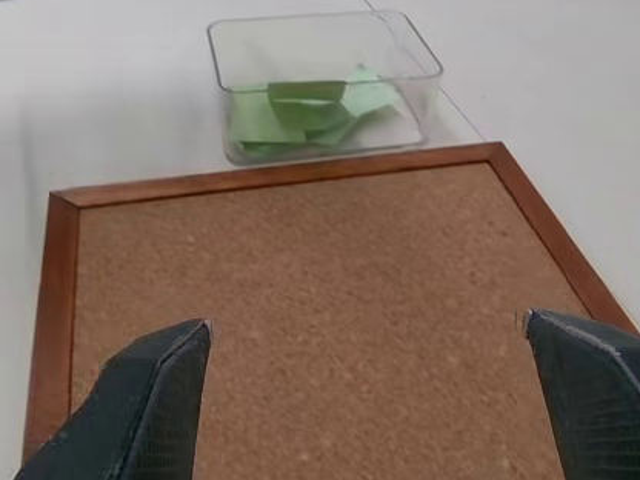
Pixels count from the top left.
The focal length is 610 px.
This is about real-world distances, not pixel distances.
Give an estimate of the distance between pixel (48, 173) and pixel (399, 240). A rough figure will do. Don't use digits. Twenty-two centimetres.
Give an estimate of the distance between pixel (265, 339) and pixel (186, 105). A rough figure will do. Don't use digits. Twenty-two centimetres.
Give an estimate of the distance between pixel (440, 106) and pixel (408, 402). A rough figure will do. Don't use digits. Twenty-seven centimetres.
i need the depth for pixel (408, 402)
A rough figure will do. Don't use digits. Twenty-seven centimetres.
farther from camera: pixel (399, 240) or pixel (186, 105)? Pixel (186, 105).
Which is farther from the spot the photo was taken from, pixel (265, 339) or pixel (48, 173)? Pixel (48, 173).
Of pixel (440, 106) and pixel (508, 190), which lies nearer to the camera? Pixel (508, 190).
